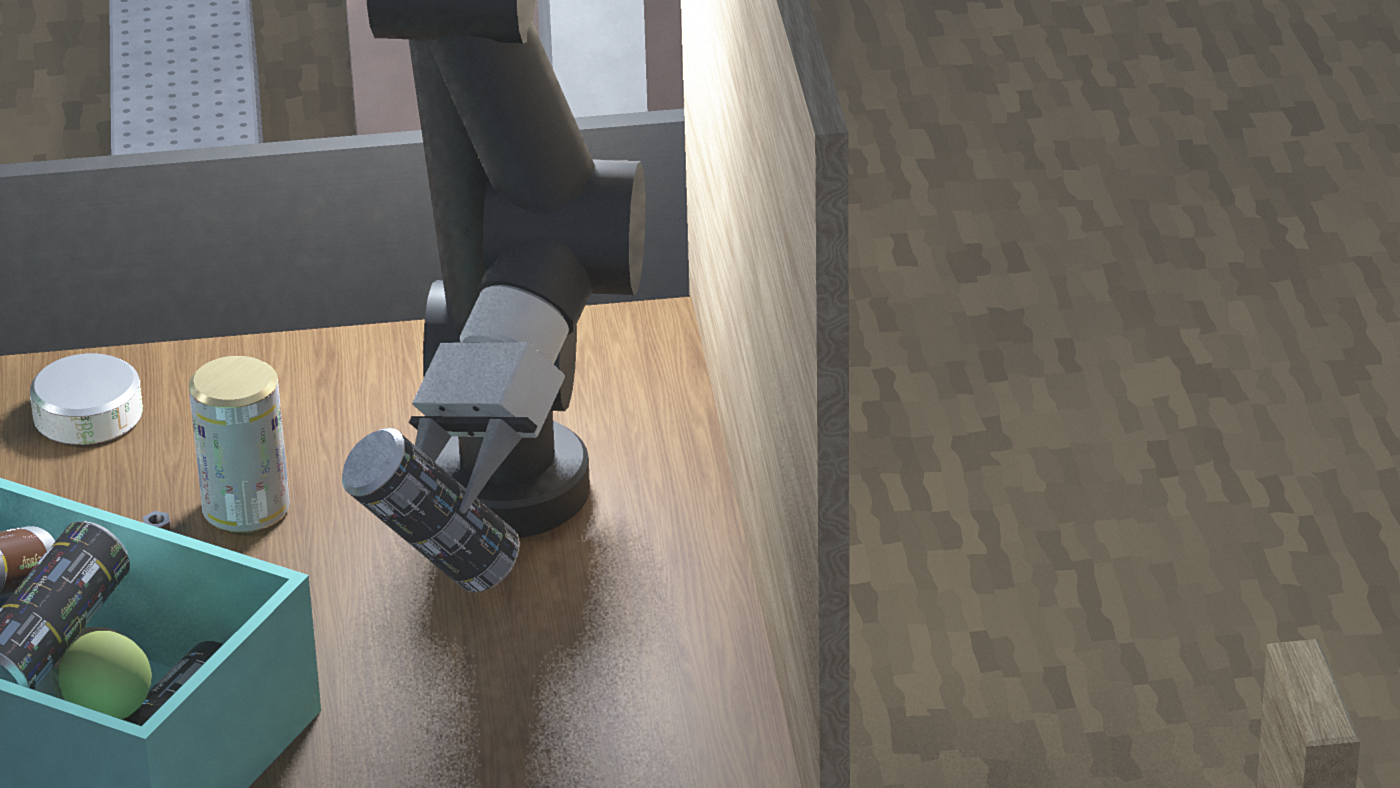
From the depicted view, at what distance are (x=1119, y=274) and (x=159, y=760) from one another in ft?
8.361

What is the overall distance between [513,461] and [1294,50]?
8.817ft

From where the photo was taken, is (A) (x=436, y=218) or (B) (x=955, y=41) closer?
(A) (x=436, y=218)

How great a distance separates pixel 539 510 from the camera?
3093mm

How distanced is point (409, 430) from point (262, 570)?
0.368 metres

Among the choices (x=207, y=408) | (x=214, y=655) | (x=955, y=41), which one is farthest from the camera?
(x=955, y=41)

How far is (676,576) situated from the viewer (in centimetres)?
306.3

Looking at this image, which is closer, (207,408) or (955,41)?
(207,408)

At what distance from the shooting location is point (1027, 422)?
4855 mm

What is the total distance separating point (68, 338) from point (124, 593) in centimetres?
52.6

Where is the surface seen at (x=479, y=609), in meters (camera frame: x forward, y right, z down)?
(3.035, -0.161, 0.158)

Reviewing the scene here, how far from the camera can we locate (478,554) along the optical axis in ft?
9.173

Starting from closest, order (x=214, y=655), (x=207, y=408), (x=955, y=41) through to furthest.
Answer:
(x=214, y=655), (x=207, y=408), (x=955, y=41)

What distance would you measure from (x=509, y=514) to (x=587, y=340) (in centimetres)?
27.6

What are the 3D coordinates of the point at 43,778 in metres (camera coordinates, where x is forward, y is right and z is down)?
(2.803, -0.444, 0.260)

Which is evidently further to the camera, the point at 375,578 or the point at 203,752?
the point at 375,578

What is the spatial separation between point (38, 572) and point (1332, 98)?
2.952 m

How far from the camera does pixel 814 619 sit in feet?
8.823

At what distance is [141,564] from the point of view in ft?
9.639

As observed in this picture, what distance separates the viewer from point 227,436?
10.053 feet

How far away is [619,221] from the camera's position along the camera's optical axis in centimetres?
283.7

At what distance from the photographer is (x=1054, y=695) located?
4433 millimetres

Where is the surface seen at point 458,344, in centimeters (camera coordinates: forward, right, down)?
(284.6, -16.6, -3.4)
